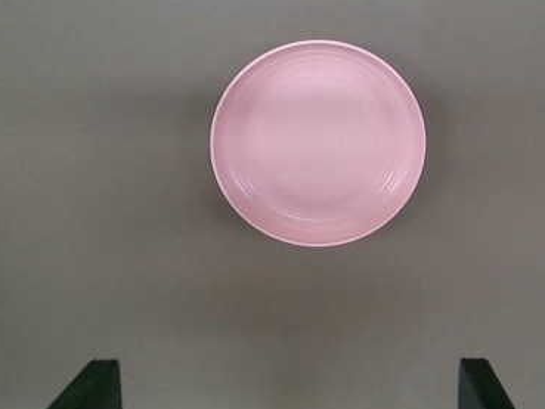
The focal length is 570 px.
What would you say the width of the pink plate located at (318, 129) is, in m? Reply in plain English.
The physical width of the pink plate located at (318, 129) comes out to 0.198 m.
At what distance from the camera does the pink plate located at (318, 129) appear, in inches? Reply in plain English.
From where the picture was taken, the pink plate located at (318, 129) is about 21.6 in away.
